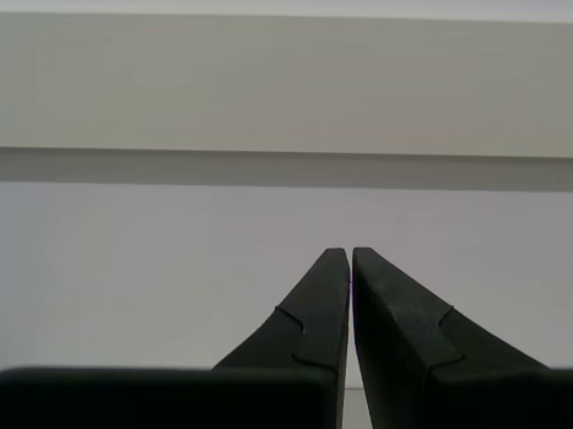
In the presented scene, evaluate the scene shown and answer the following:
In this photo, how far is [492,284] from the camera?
22.22 inches

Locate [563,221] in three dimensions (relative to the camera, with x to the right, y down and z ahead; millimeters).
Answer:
(316, 8, 538)

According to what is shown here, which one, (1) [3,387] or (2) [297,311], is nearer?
(1) [3,387]

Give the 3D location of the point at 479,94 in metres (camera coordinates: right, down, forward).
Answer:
(0.181, -0.112, 0.440)

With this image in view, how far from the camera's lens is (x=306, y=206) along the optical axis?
532mm

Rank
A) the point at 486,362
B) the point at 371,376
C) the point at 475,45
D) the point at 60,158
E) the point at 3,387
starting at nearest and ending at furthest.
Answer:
the point at 3,387 < the point at 486,362 < the point at 371,376 < the point at 475,45 < the point at 60,158

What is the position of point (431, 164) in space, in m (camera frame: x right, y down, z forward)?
(0.157, -0.054, 0.515)

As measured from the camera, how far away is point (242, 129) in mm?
455

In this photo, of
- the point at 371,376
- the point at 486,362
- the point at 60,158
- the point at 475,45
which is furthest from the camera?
the point at 60,158

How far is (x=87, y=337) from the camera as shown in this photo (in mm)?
592

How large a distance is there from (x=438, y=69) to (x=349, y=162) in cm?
13.5

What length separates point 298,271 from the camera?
0.56 metres

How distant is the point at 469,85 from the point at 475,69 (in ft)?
0.05

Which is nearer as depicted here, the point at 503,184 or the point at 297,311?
the point at 297,311

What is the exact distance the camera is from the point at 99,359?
60.3 centimetres

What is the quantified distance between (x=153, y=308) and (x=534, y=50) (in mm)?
487

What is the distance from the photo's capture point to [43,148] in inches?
18.42

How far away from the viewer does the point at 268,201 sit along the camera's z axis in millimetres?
531

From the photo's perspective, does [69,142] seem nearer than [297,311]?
No

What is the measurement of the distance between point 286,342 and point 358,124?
0.41 metres

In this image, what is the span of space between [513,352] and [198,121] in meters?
0.42

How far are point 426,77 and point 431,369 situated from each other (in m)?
0.42

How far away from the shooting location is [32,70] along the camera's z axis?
438 mm
